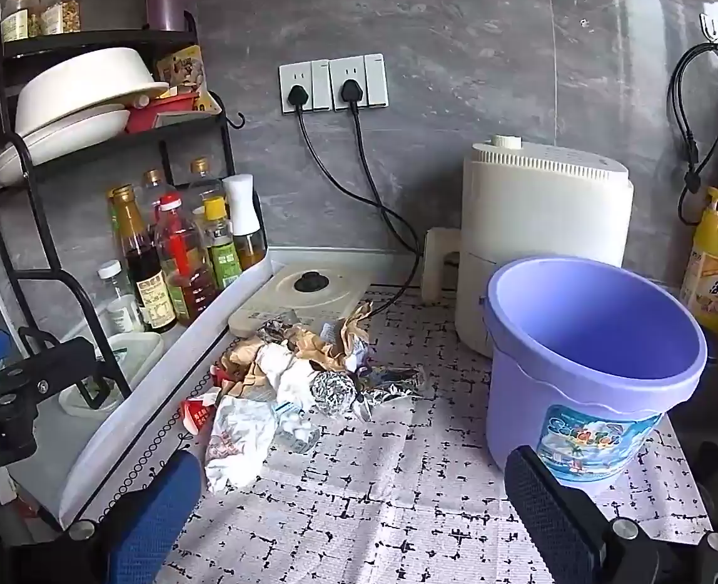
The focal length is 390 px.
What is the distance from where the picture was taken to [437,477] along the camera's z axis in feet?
1.05

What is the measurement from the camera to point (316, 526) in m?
0.28

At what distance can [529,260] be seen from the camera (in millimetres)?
335

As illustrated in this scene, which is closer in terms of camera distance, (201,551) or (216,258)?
(201,551)

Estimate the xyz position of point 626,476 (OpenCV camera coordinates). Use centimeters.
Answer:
(27.3, 17.4, 28.3)

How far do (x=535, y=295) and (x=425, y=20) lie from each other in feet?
1.45

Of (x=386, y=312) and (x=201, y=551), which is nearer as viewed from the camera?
(x=201, y=551)

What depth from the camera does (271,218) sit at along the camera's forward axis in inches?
27.75

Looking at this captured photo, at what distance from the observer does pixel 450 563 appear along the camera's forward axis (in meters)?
0.24

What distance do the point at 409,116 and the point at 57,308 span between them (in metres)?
0.63

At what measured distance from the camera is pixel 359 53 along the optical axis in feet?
1.71

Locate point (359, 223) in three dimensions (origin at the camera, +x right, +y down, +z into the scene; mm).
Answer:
(2, -120, 664)

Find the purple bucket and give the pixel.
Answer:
[595,362]

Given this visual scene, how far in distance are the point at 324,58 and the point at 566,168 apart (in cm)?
42.0

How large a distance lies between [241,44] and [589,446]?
2.409ft

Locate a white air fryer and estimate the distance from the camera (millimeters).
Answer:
(546, 223), 351 millimeters

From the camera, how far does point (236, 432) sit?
35.1cm

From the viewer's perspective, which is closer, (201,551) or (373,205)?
(201,551)

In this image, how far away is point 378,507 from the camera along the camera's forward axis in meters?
0.29
